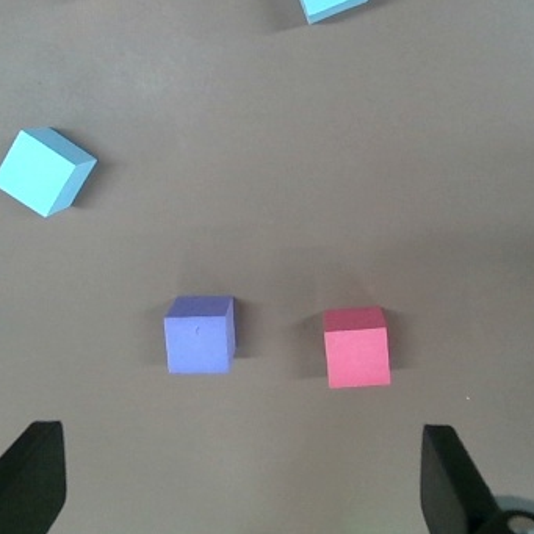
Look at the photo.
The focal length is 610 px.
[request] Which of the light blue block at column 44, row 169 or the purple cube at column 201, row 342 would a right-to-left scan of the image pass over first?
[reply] the purple cube
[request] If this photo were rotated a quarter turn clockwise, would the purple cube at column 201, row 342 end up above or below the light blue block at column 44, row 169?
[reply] below
